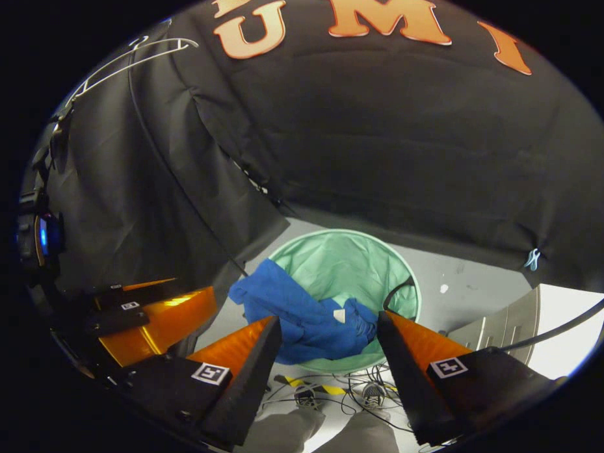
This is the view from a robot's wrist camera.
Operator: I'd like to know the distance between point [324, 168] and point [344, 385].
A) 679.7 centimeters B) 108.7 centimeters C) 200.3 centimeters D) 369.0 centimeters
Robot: B)
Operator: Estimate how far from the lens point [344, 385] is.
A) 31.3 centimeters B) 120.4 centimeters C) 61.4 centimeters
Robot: C)
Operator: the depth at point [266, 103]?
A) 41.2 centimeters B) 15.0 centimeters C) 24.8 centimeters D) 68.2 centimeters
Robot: D)
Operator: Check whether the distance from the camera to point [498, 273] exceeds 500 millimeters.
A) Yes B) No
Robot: A)
